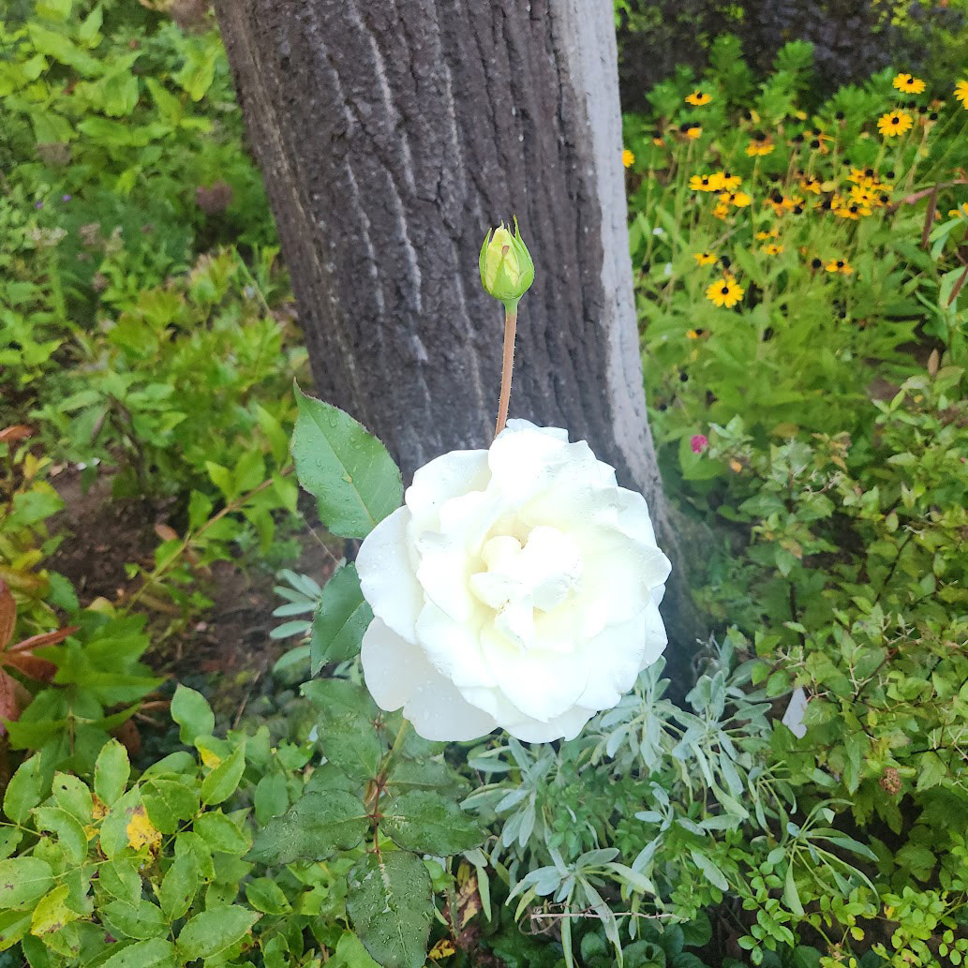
Edge to edge, the small bud at (505, 265) spans 0.017 m.
Edge to edge, the white rose at (513, 591) spans 0.097 m.
Edge to edge, the green leaf at (343, 468) spans 0.031 m.
A string stretched from the green leaf at (343, 468) to the white rose at (513, 591) would measure 0.089 m.
Between the green leaf at (343, 468) and the rose petal at (417, 688), the one lying at greater depth is the green leaf.
The scene depth at the white rose at (513, 591) is 0.271 m.
Lengthwise, the small bud at (505, 265) comes in at around 0.028 m.
